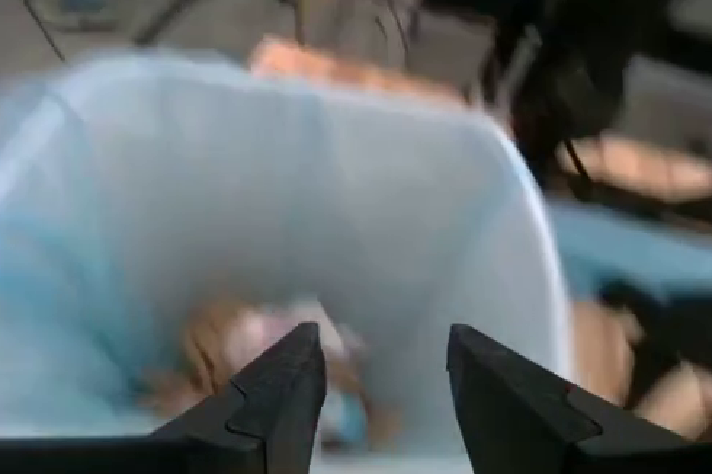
Compared with the jaws, is the light-blue bag at (53, 276) on the left or the right?
left
Along the approach direction, how far must the gripper still advance to reach the light-blue bag at (53, 276)? (in mm)
approximately 84 mm
